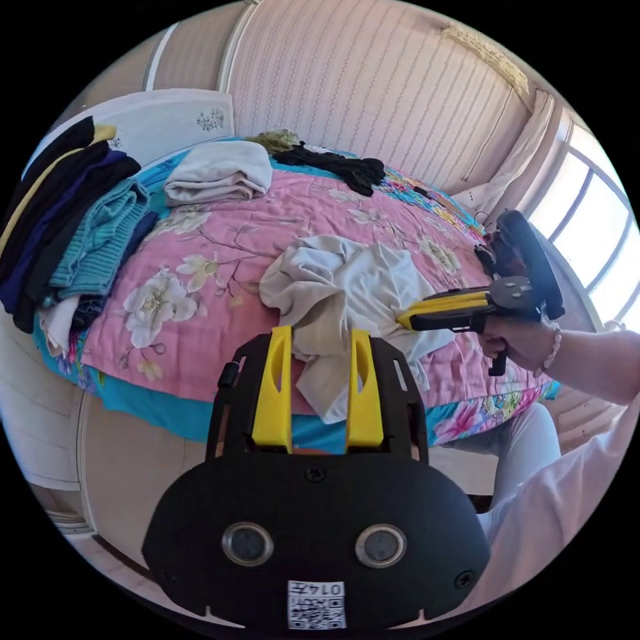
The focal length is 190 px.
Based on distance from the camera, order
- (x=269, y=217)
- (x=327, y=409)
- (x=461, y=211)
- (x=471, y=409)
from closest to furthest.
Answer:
(x=327, y=409), (x=471, y=409), (x=269, y=217), (x=461, y=211)

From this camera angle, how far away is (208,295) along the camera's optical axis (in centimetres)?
22.9

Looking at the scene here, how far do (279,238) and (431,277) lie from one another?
14.15 inches

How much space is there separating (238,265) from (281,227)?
142 millimetres

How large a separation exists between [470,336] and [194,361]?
0.48 metres

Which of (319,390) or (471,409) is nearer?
(319,390)

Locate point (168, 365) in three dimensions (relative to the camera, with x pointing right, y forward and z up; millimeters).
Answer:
(-189, 182, -49)

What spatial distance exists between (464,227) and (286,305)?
1273mm

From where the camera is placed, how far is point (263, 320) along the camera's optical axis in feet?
0.77

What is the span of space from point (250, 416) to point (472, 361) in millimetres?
387

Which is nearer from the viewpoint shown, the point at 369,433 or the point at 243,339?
the point at 369,433

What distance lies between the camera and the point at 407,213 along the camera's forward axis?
1.984 feet

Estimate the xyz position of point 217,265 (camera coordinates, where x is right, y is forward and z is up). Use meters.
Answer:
(-0.162, 0.255, 0.093)

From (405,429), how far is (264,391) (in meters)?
0.06

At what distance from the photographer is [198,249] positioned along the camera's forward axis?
262mm

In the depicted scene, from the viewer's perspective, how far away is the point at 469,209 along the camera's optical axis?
4.366 feet

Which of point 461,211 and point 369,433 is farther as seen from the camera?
point 461,211

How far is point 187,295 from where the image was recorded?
0.22 meters

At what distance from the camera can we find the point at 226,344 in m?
0.21

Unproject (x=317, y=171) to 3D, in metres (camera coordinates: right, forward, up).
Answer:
(-0.018, 0.672, 0.694)

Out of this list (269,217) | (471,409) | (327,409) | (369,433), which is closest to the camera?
(369,433)

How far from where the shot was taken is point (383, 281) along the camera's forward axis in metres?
0.30

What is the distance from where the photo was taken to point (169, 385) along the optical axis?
0.18 meters
